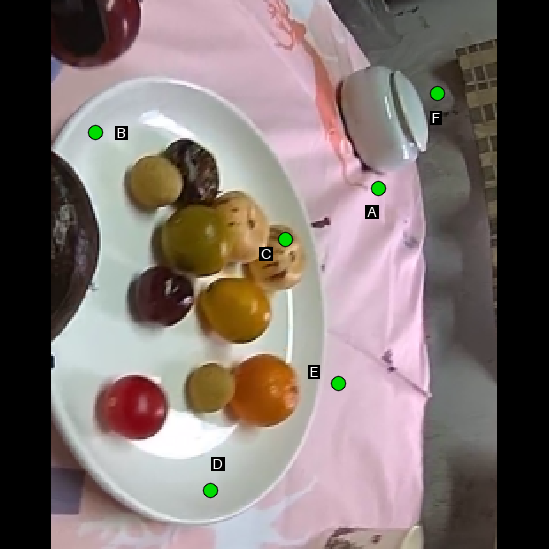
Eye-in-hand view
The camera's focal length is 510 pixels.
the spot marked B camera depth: 245 millimeters.
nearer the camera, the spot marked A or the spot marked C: The spot marked C.
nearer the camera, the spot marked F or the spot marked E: The spot marked E.
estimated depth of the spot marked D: 270 millimeters.
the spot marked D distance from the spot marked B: 208 millimeters.
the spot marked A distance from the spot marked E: 279 millimeters.
